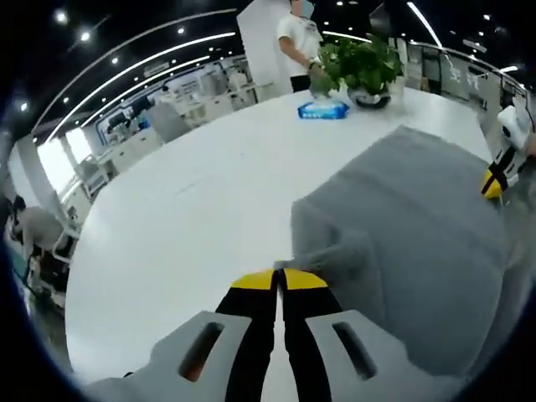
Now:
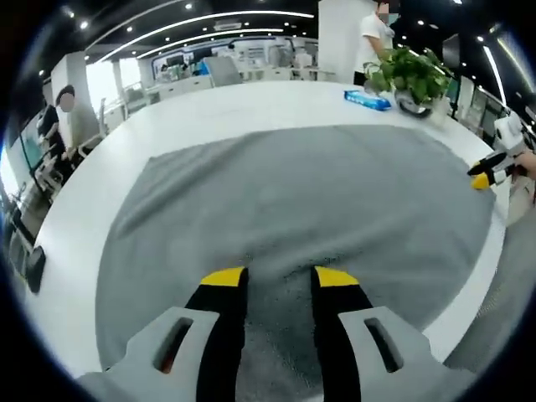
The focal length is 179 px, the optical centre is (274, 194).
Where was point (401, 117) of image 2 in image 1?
[366, 118]
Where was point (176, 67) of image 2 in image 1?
[120, 126]
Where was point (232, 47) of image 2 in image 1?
[166, 89]
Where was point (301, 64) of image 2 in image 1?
[238, 85]
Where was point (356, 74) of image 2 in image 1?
[293, 78]
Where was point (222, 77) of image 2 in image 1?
[166, 127]
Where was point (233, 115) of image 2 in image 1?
[197, 189]
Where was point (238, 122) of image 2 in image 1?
[207, 200]
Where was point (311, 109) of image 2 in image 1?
[276, 149]
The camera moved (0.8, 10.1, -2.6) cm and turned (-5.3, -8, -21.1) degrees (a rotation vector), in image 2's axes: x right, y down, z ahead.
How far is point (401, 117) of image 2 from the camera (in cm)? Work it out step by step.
In image 1: (366, 118)
Lens distortion: too large to triangulate
Estimated depth ≈ 47.2 cm
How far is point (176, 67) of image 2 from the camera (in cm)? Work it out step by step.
In image 1: (120, 126)
Lens distortion: too large to triangulate
Estimated depth ≈ 346.4 cm
